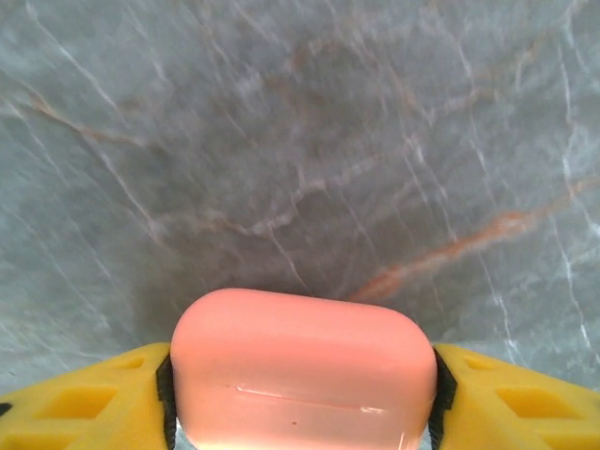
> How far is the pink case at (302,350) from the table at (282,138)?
Approximately 45 millimetres.
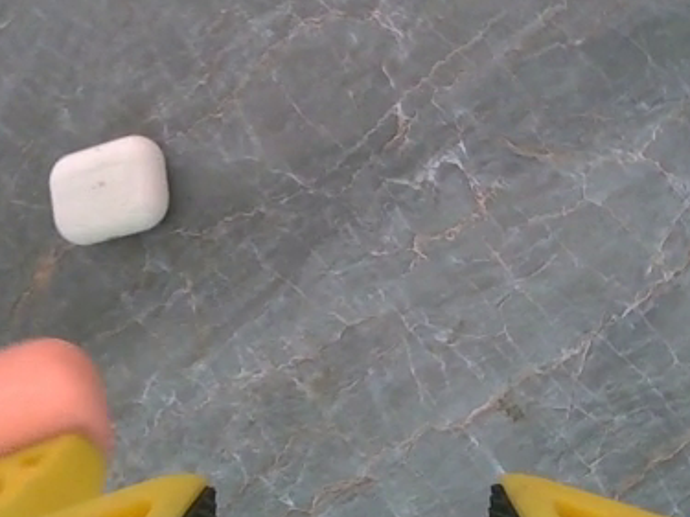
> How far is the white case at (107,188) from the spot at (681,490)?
Approximately 263 millimetres.
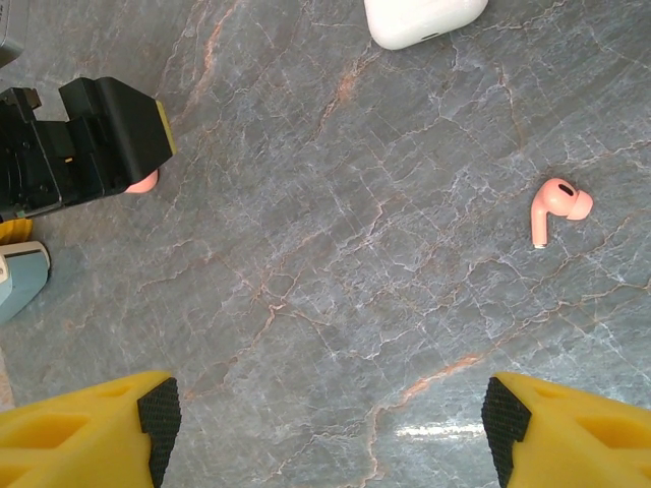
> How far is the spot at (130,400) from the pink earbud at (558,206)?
Approximately 176 millimetres.
